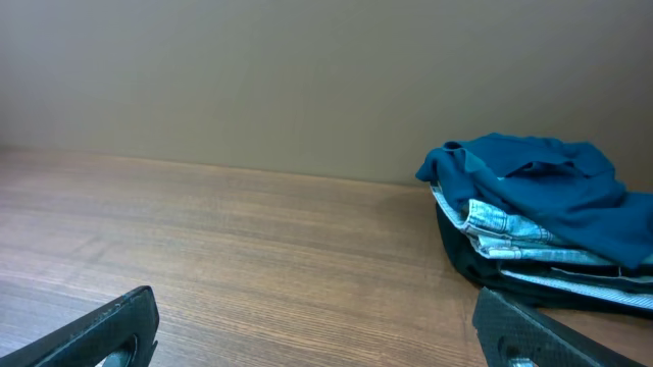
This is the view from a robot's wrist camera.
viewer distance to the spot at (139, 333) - 8.5 cm.
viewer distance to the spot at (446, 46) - 49.5 cm.
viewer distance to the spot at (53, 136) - 77.7 cm.
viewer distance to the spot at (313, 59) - 55.0 cm.
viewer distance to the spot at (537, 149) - 42.8 cm.
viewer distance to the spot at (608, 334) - 31.5 cm.
